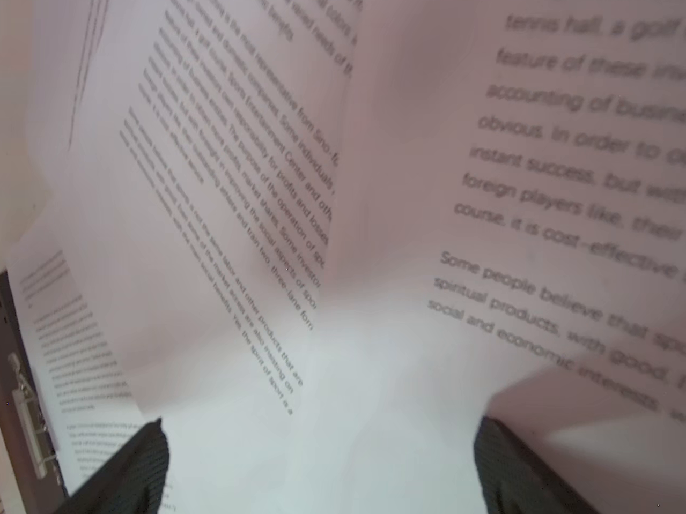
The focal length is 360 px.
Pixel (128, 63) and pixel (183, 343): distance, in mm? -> 124 mm
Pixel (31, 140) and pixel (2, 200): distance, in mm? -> 107 mm
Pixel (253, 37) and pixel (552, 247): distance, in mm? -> 104 mm
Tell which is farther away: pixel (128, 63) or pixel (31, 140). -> pixel (31, 140)
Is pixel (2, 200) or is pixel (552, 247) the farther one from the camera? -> pixel (2, 200)
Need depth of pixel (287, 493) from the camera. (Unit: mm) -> 152 mm
